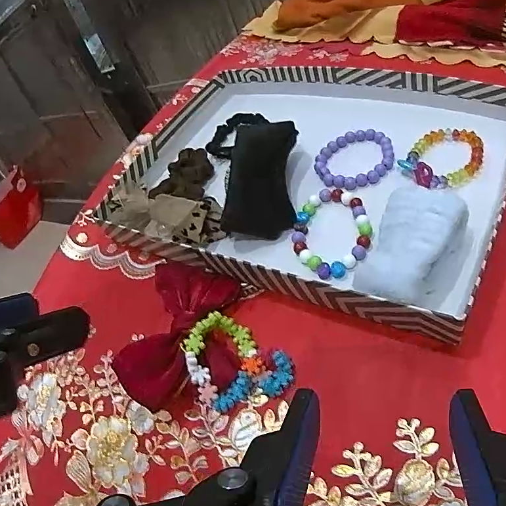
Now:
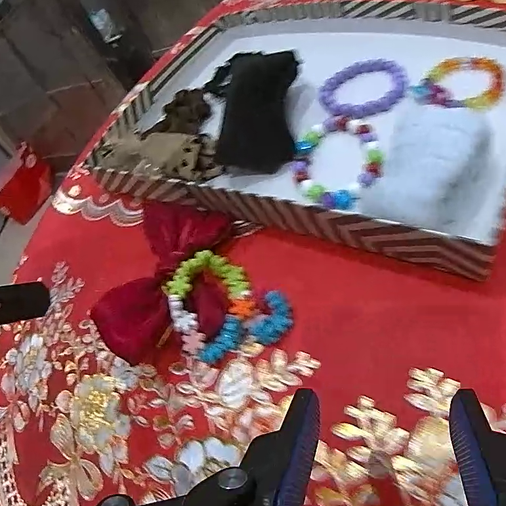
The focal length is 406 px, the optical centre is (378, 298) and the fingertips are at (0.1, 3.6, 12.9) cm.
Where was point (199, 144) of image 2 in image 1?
[206, 209]
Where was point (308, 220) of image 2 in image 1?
[307, 290]
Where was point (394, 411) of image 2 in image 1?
[382, 454]
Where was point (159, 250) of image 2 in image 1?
[172, 308]
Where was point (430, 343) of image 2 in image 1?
[412, 398]
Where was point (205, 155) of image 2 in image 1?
[211, 219]
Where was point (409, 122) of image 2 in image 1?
[397, 203]
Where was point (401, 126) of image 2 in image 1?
[391, 206]
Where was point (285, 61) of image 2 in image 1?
[286, 132]
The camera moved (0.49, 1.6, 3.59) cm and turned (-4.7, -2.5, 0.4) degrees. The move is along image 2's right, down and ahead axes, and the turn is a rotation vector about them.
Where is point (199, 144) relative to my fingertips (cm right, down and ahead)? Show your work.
In image 1: (206, 209)
Lens distortion: too large to triangulate
Depth: about 24.1 cm
Right of the camera: about -12.1 cm
Down from the camera: about -10.4 cm
Offset = (right, down, depth) - fingertips = (-12.1, -10.4, 24.1) - (0.1, 3.6, 12.9) = (-12.2, -14.0, 11.2) cm
Is that point where the fingertips would close? no
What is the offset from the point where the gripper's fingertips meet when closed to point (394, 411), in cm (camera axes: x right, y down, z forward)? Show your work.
In image 1: (382, 454)
Lens distortion: small
With the camera's turn undone = (382, 454) rotated by (4.7, 2.5, -0.4) degrees = (400, 417)
Parallax in x = 400 - 394 = 6 px, too small to triangulate
Depth: about 18.0 cm
Right of the camera: about 0.7 cm
Down from the camera: about 5.2 cm
Offset = (right, down, depth) - fingertips = (0.7, 5.2, 18.0) - (0.1, 3.6, 12.9) = (0.6, 1.6, 5.1) cm
Is that point where the fingertips would close? no
